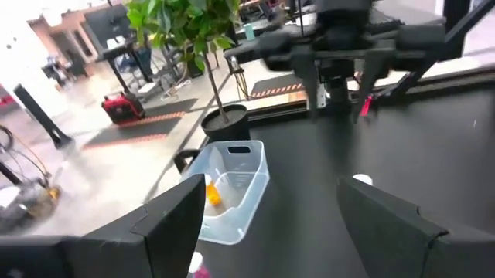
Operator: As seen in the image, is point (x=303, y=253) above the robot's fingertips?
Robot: no
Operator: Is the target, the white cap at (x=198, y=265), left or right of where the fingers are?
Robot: left
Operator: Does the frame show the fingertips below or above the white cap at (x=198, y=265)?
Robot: above
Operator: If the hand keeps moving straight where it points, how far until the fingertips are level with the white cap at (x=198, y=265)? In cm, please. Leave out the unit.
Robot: 16.0
